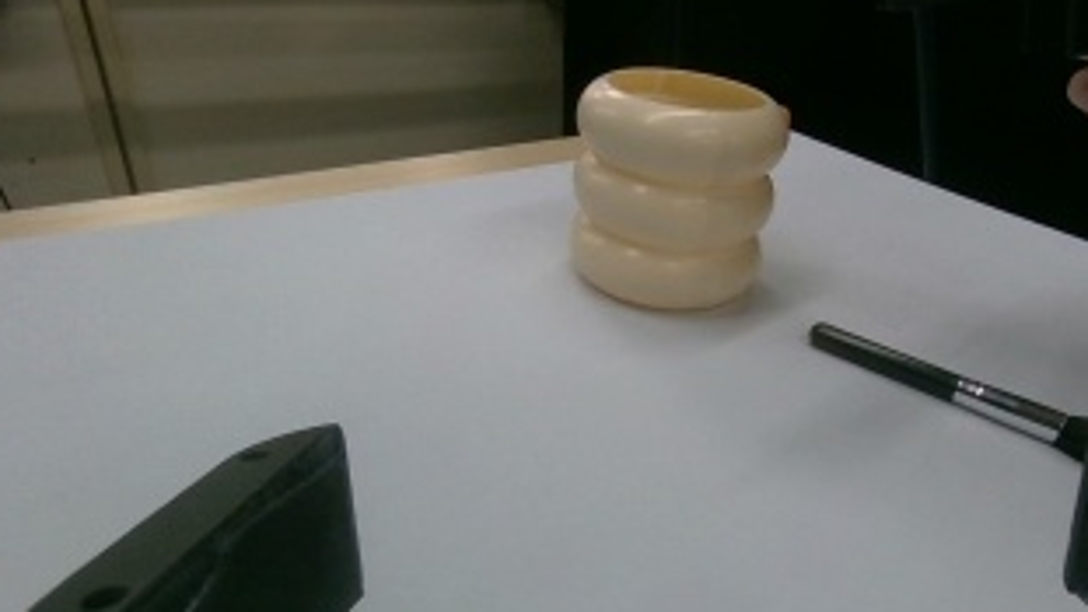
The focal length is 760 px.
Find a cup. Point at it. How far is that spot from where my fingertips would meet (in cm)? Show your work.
Where the fingertips would meet: at (701, 453), depth ≈ 11.4 cm
Cup: at (683, 131), depth ≈ 33.2 cm
Ahead = object depth − fingertip depth = 33.2 − 11.4 = 21.8 cm
Right of the fingertips ≈ 1.1 cm
Down from the fingertips ≈ -12.7 cm
Straight-line distance = √(ahead² + right² + down²) = √(21.8² + 1.1² + (-12.7)²) = 25.3 cm
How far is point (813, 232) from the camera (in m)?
0.502
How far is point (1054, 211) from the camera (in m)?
0.934
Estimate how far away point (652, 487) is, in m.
0.274
